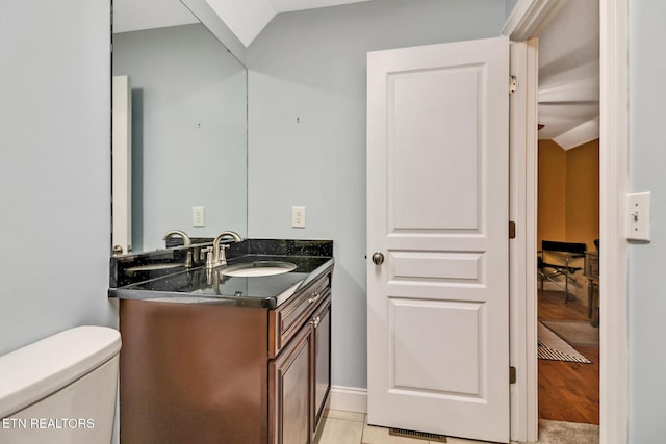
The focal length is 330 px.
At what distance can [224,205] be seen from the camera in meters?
1.90

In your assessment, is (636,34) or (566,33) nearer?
(636,34)

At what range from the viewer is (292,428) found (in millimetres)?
1234

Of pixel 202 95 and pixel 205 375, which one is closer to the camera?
pixel 205 375

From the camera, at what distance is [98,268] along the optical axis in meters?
1.10

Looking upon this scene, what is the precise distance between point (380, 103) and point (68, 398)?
1687 millimetres

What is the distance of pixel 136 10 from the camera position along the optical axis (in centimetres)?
131

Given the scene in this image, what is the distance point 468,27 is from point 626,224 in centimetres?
149

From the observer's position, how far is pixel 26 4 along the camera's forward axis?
2.82ft

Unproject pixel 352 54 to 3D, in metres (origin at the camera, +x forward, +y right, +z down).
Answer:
(1.95, 0.11, -0.99)

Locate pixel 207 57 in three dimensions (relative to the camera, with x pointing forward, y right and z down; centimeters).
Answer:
(178, -68, -89)

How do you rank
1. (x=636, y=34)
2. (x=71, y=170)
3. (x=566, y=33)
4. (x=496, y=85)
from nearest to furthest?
(x=636, y=34)
(x=71, y=170)
(x=496, y=85)
(x=566, y=33)

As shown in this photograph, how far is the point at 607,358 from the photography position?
0.82m

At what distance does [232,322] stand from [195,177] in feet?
2.97

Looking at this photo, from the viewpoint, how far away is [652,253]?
0.70m

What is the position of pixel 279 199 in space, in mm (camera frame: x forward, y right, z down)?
(2055, -335, -143)

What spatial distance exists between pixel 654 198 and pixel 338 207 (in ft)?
4.72

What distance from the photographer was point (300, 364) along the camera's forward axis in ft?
4.35

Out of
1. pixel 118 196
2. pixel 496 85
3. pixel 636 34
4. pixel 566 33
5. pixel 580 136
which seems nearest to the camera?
pixel 636 34

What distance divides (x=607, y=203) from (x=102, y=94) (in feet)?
5.11

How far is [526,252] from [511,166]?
44 centimetres

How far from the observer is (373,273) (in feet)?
5.93

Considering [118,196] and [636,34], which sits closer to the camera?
[636,34]
